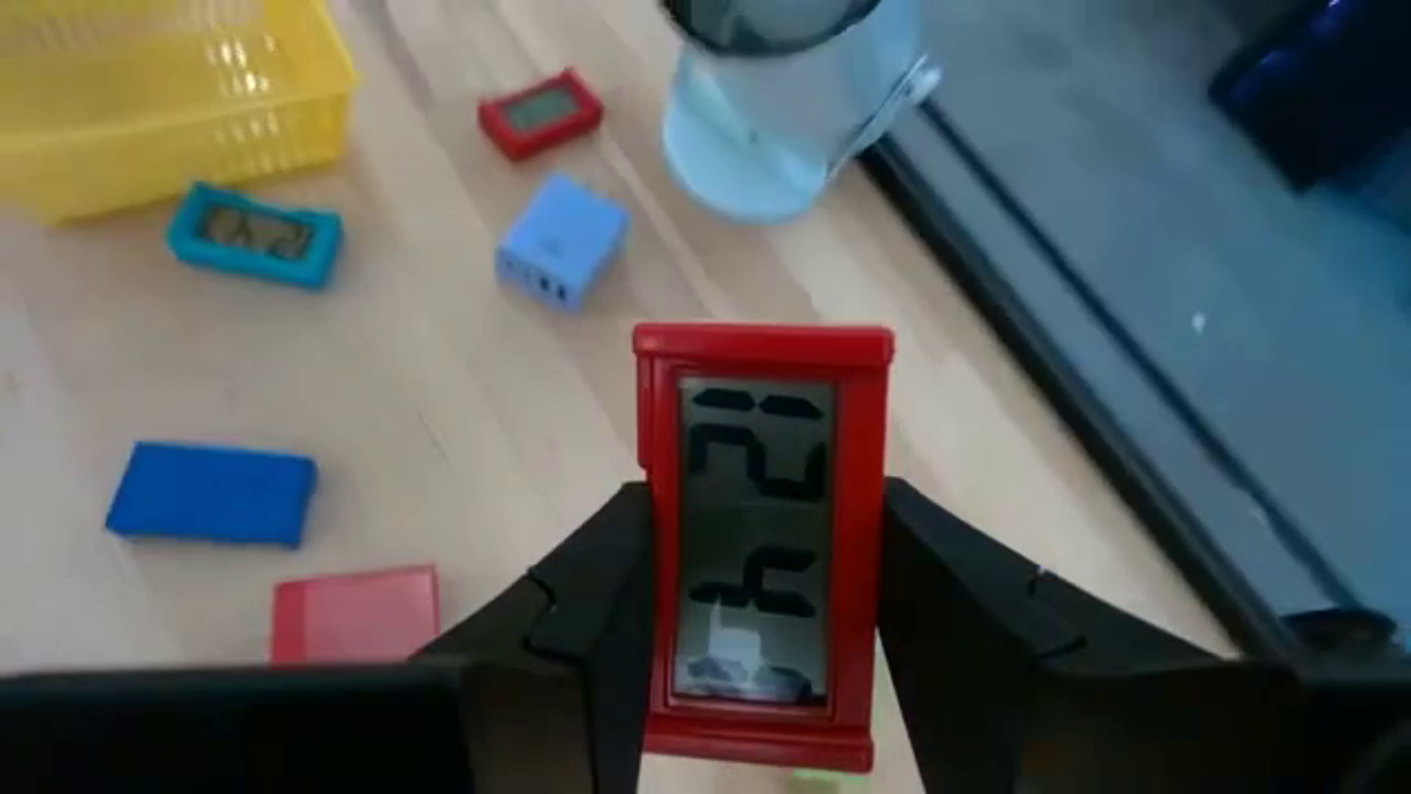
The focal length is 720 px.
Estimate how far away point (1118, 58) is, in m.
2.28
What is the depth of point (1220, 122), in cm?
230.3
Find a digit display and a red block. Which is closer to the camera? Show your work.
Digit display: pixel (757, 422), depth ≈ 9.3 cm
Red block: pixel (356, 616), depth ≈ 25.7 cm
Depths: 9.3 < 25.7
Closer: digit display
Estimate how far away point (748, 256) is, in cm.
41.0
